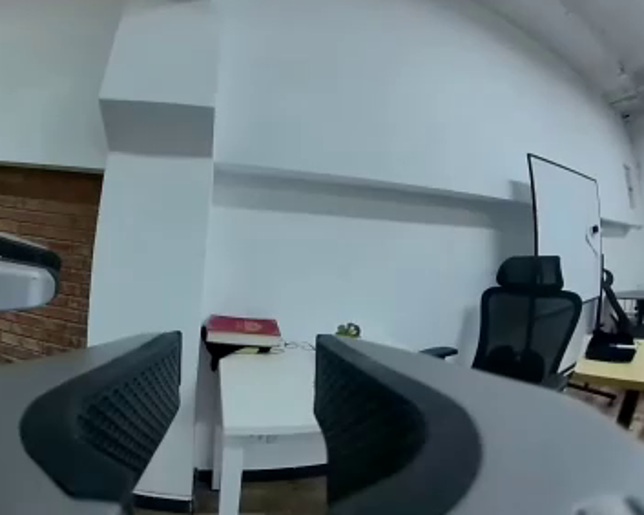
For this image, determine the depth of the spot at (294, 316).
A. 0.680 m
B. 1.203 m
B. 1.203 m
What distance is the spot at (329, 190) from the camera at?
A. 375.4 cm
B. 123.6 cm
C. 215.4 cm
B. 123.6 cm
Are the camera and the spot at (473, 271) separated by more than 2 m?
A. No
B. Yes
A. No
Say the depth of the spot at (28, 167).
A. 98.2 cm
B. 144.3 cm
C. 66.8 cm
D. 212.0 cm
C. 66.8 cm
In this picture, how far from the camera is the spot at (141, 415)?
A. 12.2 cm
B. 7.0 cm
B. 7.0 cm
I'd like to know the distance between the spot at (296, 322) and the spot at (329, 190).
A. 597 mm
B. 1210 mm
A. 597 mm
